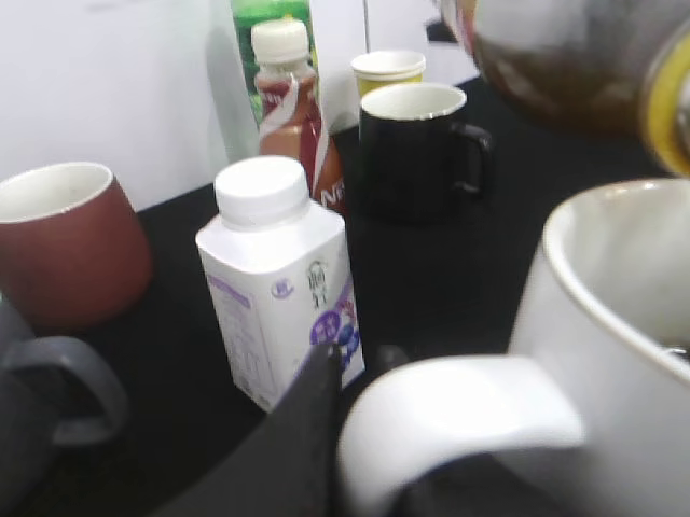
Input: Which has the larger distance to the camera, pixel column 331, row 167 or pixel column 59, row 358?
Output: It's pixel column 331, row 167.
